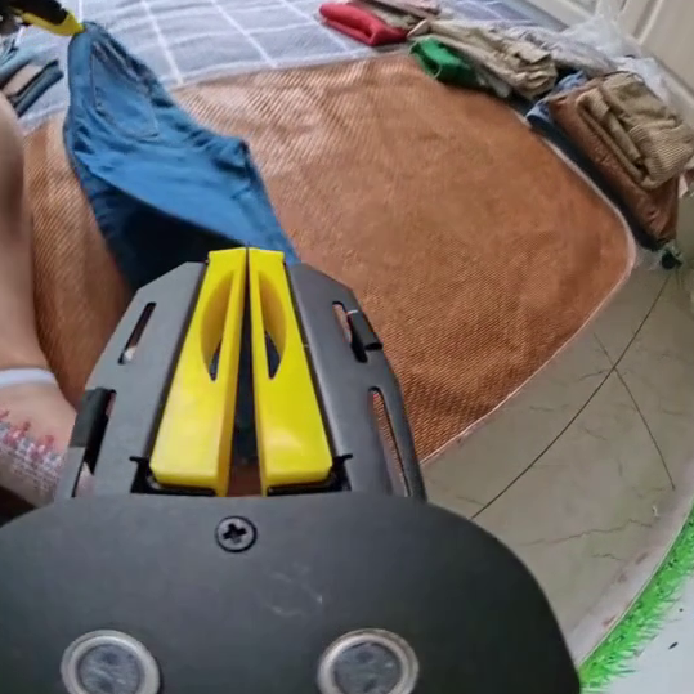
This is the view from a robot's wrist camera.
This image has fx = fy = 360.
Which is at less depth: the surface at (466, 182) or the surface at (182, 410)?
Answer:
The surface at (182, 410), it seems.
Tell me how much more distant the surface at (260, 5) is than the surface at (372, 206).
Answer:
Close to 0.205 meters.
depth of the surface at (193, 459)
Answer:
Approximately 0.063 meters.
